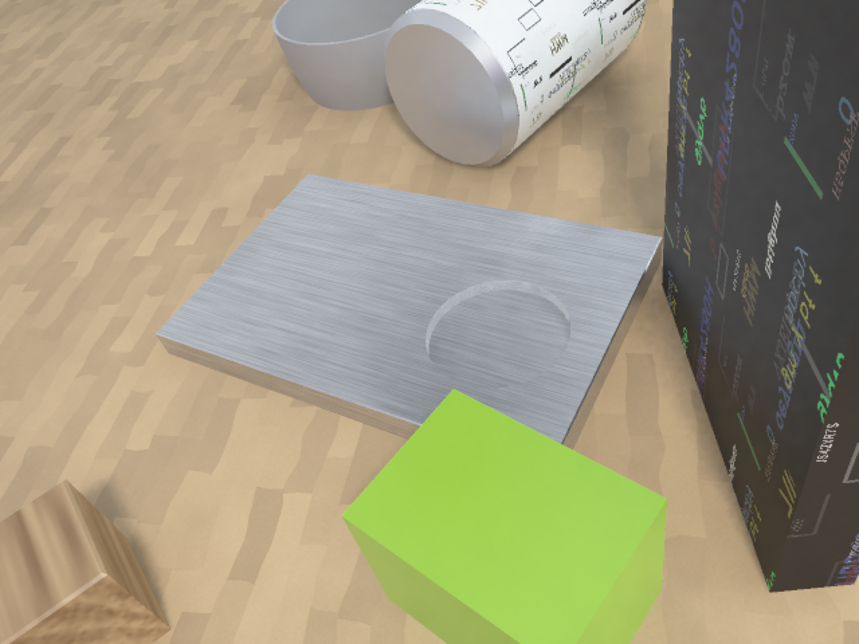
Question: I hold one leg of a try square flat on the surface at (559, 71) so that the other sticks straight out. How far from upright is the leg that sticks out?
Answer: 88 degrees

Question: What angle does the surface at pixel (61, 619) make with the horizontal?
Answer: 90 degrees

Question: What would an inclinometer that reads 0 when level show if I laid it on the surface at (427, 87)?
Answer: 90 degrees

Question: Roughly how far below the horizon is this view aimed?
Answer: 45 degrees

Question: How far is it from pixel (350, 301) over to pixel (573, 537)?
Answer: 14 centimetres

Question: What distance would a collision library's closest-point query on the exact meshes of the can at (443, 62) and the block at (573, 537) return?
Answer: 15 centimetres

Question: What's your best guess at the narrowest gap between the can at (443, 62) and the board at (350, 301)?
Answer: 3 centimetres

